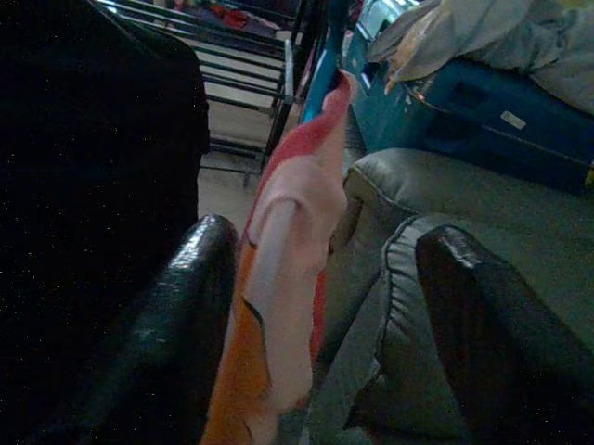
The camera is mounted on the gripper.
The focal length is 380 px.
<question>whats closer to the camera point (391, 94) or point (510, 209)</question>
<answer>point (510, 209)</answer>
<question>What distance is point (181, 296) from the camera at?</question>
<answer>6.5 centimetres</answer>
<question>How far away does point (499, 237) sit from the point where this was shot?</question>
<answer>43.3 centimetres</answer>
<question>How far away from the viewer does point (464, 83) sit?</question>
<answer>57.6 centimetres</answer>
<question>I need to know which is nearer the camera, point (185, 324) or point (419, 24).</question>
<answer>point (185, 324)</answer>
